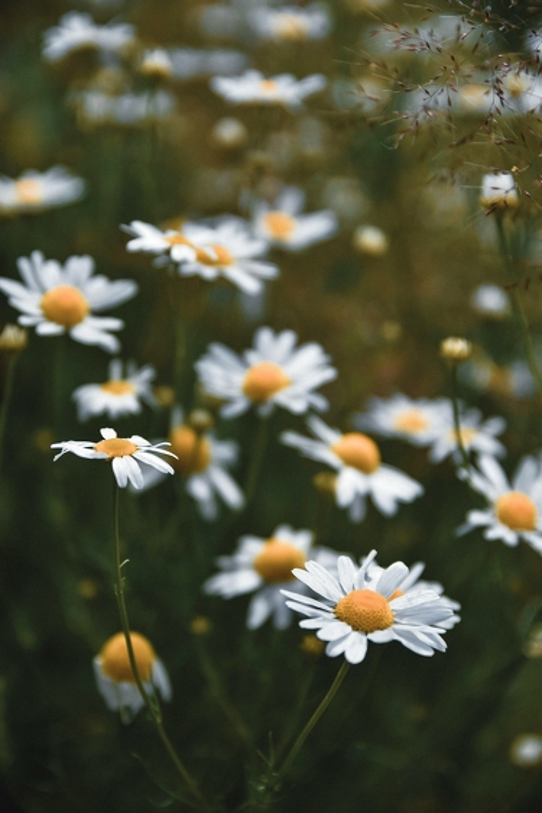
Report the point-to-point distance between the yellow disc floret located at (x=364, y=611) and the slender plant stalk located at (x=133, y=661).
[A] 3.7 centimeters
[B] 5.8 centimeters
B

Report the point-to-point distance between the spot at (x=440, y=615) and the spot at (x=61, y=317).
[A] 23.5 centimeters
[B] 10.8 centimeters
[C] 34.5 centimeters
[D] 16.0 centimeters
D

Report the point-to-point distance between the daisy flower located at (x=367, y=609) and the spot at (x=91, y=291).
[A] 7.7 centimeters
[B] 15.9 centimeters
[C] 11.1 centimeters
B

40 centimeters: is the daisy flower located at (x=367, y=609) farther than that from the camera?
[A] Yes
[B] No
B

